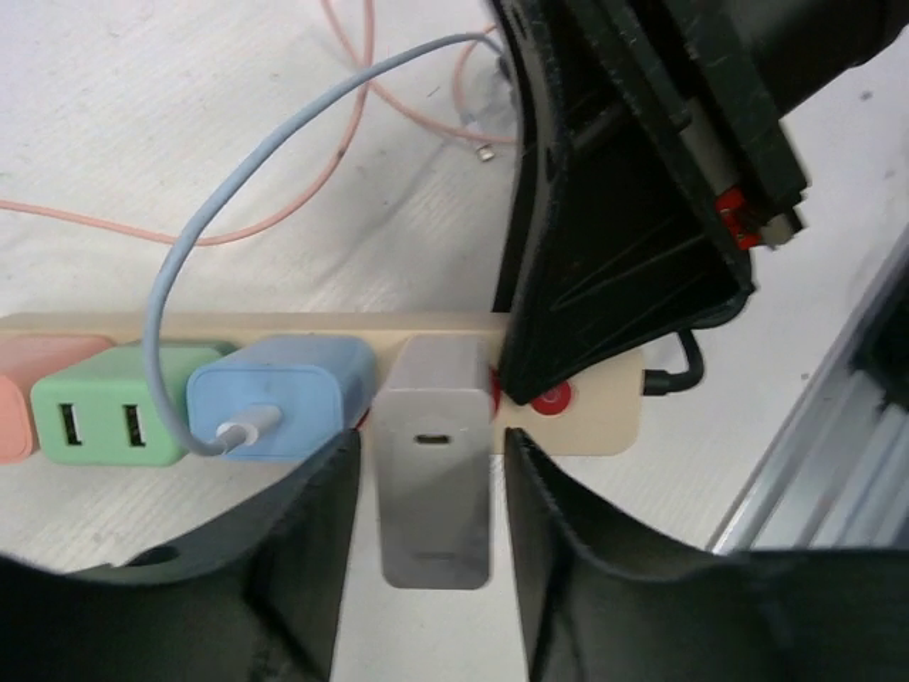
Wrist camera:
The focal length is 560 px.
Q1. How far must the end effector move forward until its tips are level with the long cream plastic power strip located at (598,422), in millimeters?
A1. 25

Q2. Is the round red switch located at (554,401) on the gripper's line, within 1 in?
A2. no

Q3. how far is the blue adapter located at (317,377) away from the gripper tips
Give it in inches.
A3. 1.3

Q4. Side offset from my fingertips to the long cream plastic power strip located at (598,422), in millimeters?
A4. right: 54

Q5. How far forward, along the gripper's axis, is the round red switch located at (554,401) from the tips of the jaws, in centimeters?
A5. 2.8

